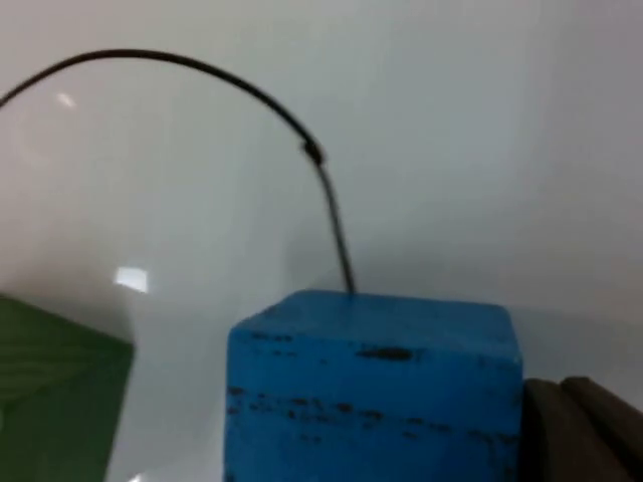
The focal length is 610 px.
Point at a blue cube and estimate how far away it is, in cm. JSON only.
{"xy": [358, 387], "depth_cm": 11.2}
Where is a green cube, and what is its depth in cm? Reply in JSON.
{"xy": [63, 371], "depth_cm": 15.2}
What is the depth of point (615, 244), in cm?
14.8
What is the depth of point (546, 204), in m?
0.151
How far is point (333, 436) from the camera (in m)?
0.113
